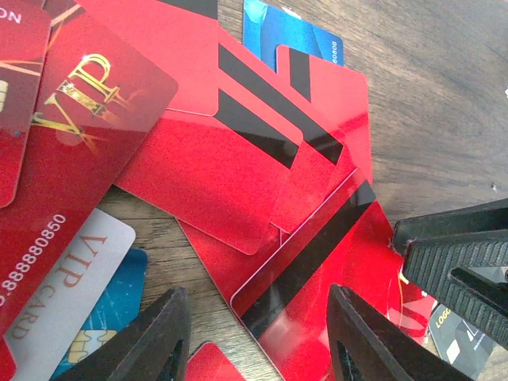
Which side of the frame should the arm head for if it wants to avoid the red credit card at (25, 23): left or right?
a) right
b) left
a
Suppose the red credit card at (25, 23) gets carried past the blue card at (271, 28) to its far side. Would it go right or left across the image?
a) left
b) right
b
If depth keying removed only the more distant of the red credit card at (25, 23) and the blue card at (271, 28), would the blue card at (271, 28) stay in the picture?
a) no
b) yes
a
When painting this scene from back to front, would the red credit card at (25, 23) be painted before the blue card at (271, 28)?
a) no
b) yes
a
